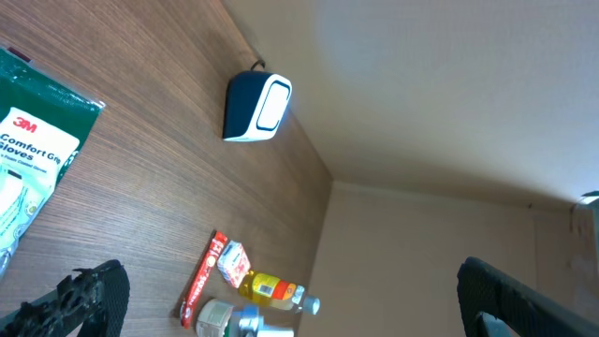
Input: How far is the white barcode scanner at (258, 92) from where the fingertips are in centimetres?
Output: 40.4 cm
Input: Which direction, left or right, aligns the end effector with the long green glove package at (49, 115)?
Output: left
Input: Tool tip moves 37 cm along its heading. Still short of the long green glove package at (49, 115) afterwards?
Output: no
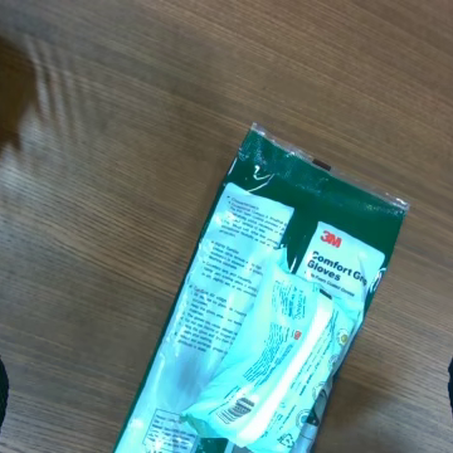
Input: How far is the small barcode at (240, 409) from where the fingertips are in centimetres?
Output: 16.1 cm
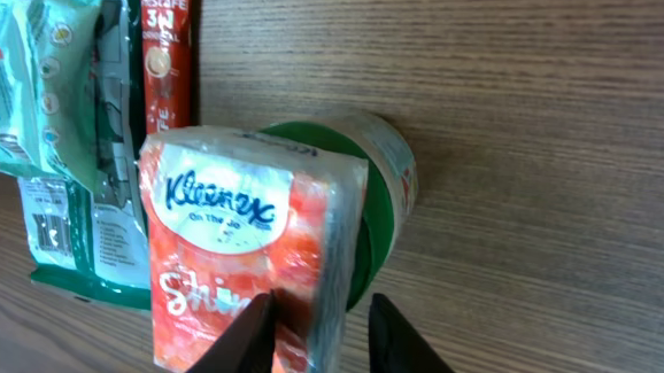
Input: How far is the round green-lidded tub at (354, 134) from where the fingertips are in centimetres?
Output: 5.9 cm
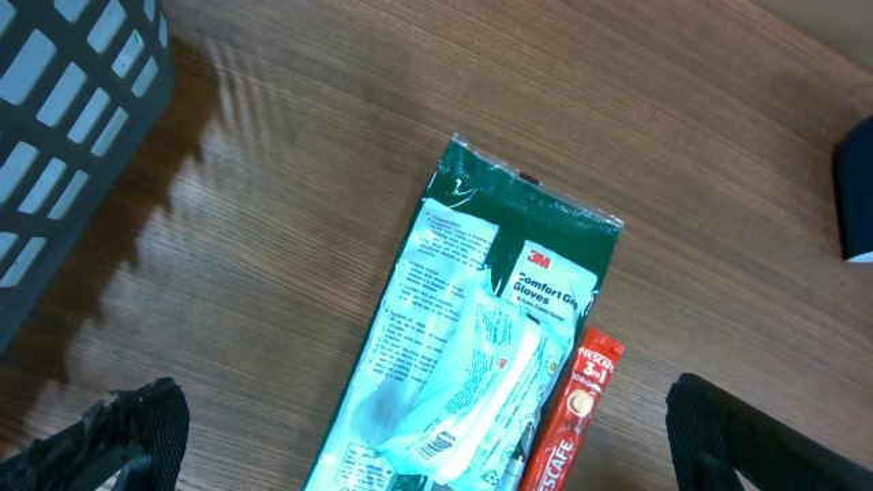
Input: How far is the printed barcode at (441, 443) from where the fingertips are in centimetres?
Output: 16.3 cm
